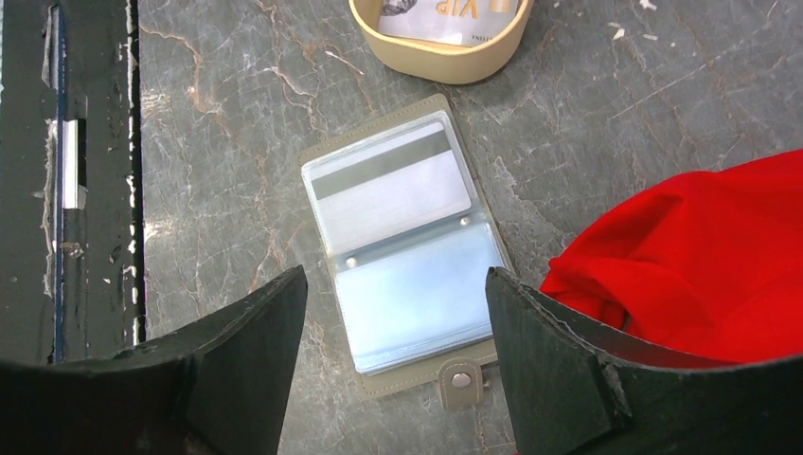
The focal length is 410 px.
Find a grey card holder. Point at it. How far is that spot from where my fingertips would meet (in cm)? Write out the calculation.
Where the fingertips would meet: pixel (395, 275), depth ≈ 15.0 cm
Grey card holder: pixel (402, 237), depth ≈ 23.9 cm
Ahead = object depth − fingertip depth = 23.9 − 15.0 = 8.9 cm
Right of the fingertips ≈ 0.4 cm
Down from the fingertips ≈ -1.2 cm
Total distance = √(ahead² + right² + down²) = √(8.9² + 0.4² + (-1.2)²) = 9.0 cm
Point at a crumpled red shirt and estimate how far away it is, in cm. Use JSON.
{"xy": [701, 256], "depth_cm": 17.5}
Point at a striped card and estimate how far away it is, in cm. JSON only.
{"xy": [388, 185], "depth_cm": 24.0}
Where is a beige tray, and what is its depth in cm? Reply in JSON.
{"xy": [445, 62], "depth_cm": 22.4}
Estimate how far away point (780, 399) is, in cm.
3.9
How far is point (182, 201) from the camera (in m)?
0.282
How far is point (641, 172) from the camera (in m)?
0.230
